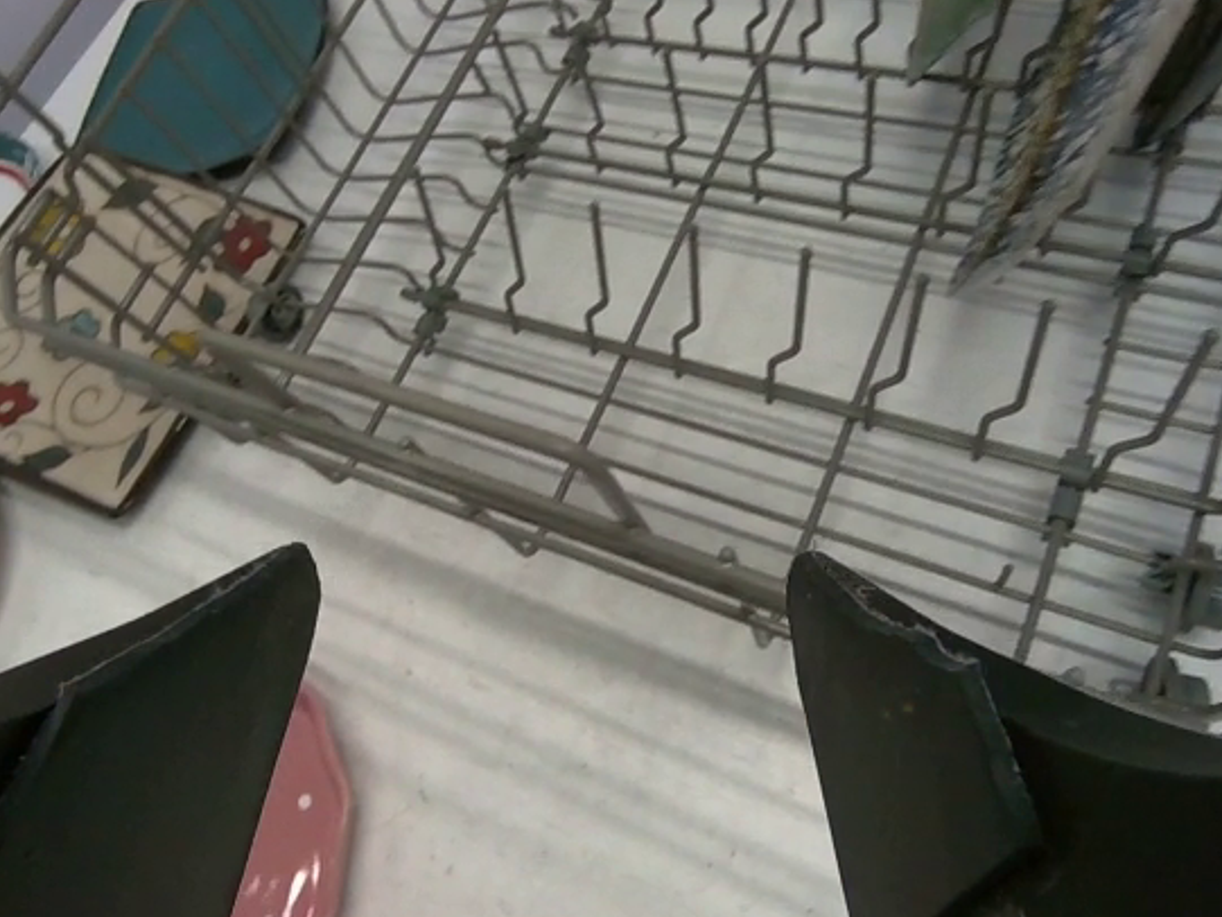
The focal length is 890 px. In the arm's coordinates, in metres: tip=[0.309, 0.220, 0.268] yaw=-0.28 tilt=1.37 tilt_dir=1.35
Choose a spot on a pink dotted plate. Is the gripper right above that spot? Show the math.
Pink dotted plate: at (287, 897)
Spot straight below the gripper: (736, 780)
Gap right in the image ≈ -0.194 m
Gap up in the image ≈ -0.045 m
Image right, in the arm's axes = (cos(yaw), sin(yaw)) = (cos(-0.28), sin(-0.28)) = (0.961, -0.276)
Image up, in the arm's axes = (-sin(yaw), cos(yaw)) = (0.276, 0.961)
Move = gap right × image right + gap up × image up = -0.194 × (0.961, -0.276) + (-0.045) × (0.276, 0.961) = (-0.199, 0.010) m
New position = tip + move = (0.309, 0.220) + (-0.199, 0.010) = (0.110, 0.230) m
Length of the move = √((-0.199)² + 0.010²) = 0.199 m
Lined up (within 0.02 m)? 0.199 ≥ 0.02, so no
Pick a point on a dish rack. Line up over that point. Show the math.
Dish rack: at (611, 301)
Spot straight below the gripper: (736, 780)
Gap right in the image ≈ -0.048 m
Gap up in the image ≈ 0.241 m
Image right, in the arm's axes = (cos(yaw), sin(yaw)) = (cos(-0.28), sin(-0.28)) = (0.961, -0.276)
Image up, in the arm's axes = (-sin(yaw), cos(yaw)) = (0.276, 0.961)
Move = gap right × image right + gap up × image up = -0.048 × (0.961, -0.276) + 0.241 × (0.276, 0.961) = (0.020, 0.245) m
New position = tip + move = (0.309, 0.220) + (0.020, 0.245) = (0.329, 0.465) m
Length of the move = √(0.020² + 0.245²) = 0.246 m
Lined up to begin with (within 0.02 m)? 0.246 ≥ 0.02, so no
